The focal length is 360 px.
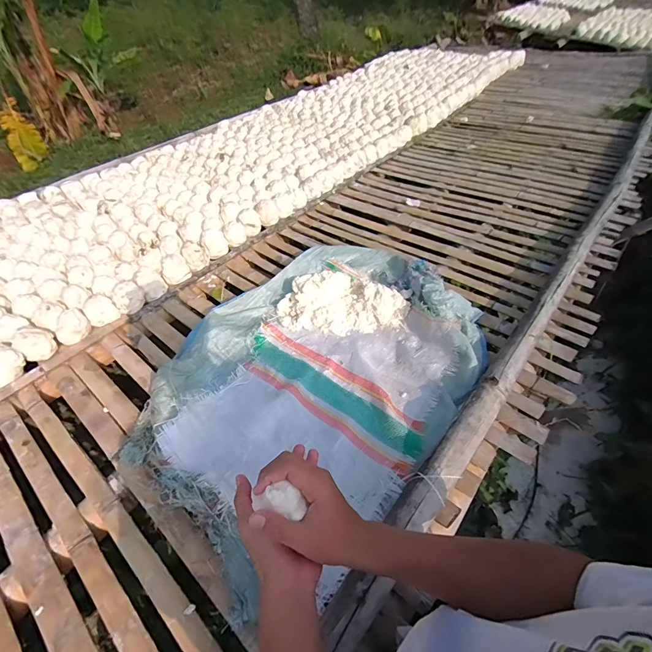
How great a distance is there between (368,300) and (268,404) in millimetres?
382

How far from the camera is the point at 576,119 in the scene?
175.7 centimetres

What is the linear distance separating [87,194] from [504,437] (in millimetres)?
1678

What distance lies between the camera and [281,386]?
2.752 feet

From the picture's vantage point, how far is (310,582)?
37.4 centimetres

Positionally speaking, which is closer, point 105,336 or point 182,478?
point 182,478

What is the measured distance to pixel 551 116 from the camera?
1803 mm

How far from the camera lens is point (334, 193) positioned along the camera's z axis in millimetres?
1489

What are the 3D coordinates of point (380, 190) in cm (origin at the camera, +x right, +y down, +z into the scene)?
(22.8, -56.7, 150.6)

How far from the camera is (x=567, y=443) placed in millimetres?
1361

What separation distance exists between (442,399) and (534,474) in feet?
2.879

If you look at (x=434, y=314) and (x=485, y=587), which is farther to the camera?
(x=434, y=314)

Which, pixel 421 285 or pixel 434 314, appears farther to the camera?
pixel 421 285

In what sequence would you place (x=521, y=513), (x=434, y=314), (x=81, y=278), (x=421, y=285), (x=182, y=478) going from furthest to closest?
(x=521, y=513) → (x=81, y=278) → (x=421, y=285) → (x=434, y=314) → (x=182, y=478)

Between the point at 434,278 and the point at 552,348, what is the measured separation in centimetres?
31.9

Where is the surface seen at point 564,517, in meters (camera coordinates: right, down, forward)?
(0.818, 0.656, 1.230)

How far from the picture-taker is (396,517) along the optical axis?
21.82 inches

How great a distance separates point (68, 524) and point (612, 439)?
1.640 metres

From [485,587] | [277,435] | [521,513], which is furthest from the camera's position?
[521,513]

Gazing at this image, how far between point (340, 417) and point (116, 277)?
808mm

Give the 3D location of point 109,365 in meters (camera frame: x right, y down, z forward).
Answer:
(-0.598, 0.109, 0.993)

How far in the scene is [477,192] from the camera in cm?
139.4

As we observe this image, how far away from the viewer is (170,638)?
1.766 ft
